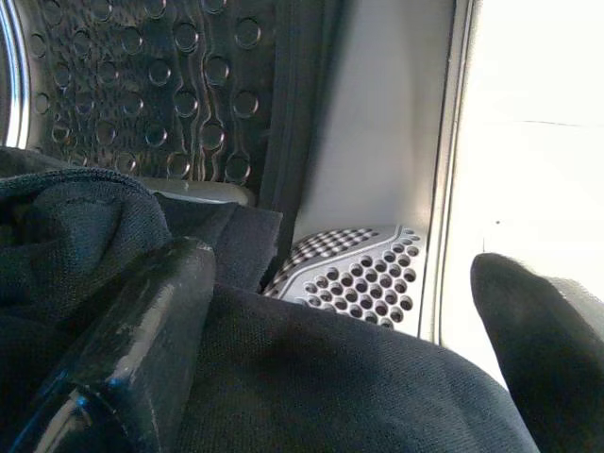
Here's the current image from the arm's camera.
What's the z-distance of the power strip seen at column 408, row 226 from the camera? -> Not found.
Distance of point column 25, row 28 from the lens? -> Approximately 40.8 centimetres.
Can the camera see the cloth right now? -> Yep.
